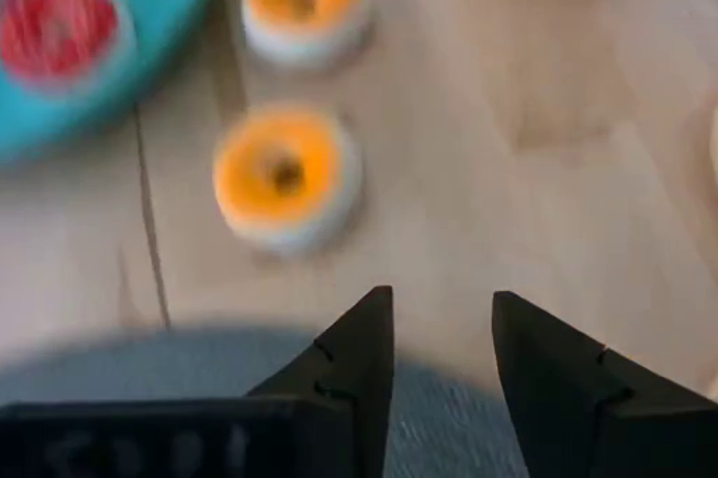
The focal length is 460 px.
> Which side edge, left or right, could the red mini donut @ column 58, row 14 reach only after the longer sideways trip?
right
> Which side, right or left, should the arm veer to deliberately nudge the teal plate @ column 11, row 120?
left
> With the gripper at the image centre, which of its sides is less likely to bump the red mini donut, left or right?
right
> Moving the teal plate @ column 11, row 120 which way, right or left, would make it less off-centre in the picture?
right
